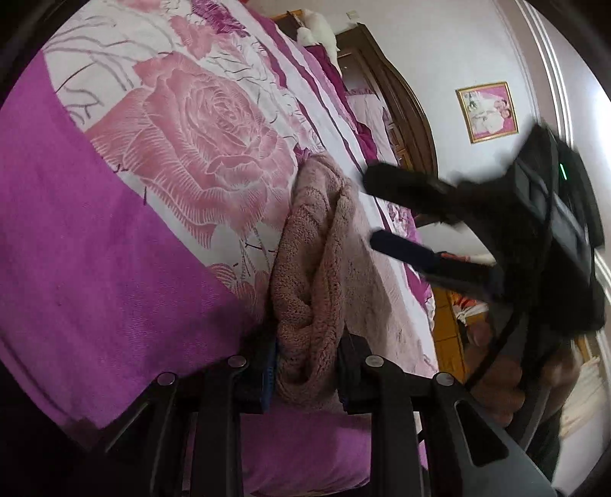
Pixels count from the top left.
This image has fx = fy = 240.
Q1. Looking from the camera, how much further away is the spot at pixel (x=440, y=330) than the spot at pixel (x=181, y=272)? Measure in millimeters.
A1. About 1762 mm.

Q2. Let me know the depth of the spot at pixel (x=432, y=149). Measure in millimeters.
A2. About 1765 mm.

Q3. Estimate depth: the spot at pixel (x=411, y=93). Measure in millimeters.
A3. About 1479 mm.

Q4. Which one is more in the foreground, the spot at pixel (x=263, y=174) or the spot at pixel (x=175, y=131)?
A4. The spot at pixel (x=175, y=131).

